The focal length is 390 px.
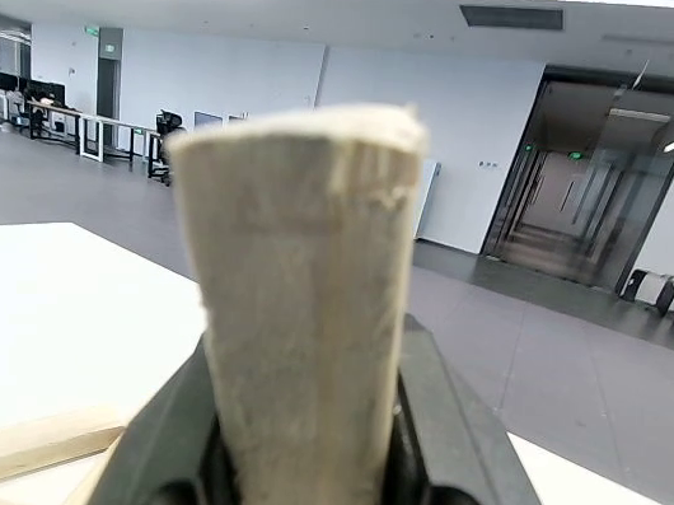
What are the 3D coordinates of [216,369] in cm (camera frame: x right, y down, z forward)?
(-1.8, 1.7, 5.5)

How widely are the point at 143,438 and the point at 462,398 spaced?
0.165ft

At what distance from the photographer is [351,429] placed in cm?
5.7

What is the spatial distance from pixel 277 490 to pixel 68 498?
24.8 centimetres

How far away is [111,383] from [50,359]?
71 millimetres

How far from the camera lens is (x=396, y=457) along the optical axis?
2.25 inches

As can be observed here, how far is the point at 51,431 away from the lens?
0.880 ft

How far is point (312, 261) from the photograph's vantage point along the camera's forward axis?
0.050 metres

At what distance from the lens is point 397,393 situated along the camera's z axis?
6.4 centimetres

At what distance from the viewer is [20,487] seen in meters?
0.223

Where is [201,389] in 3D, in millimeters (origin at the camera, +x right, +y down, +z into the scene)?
(-23, 23, 62)

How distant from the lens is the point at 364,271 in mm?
51

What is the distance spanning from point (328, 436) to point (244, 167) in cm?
4.1

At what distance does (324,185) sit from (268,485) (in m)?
0.048

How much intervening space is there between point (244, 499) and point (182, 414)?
18mm

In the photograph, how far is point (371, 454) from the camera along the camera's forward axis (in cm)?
5.8

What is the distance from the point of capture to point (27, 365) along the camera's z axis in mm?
341

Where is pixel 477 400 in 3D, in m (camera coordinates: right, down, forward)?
(0.023, 0.024, 0.063)
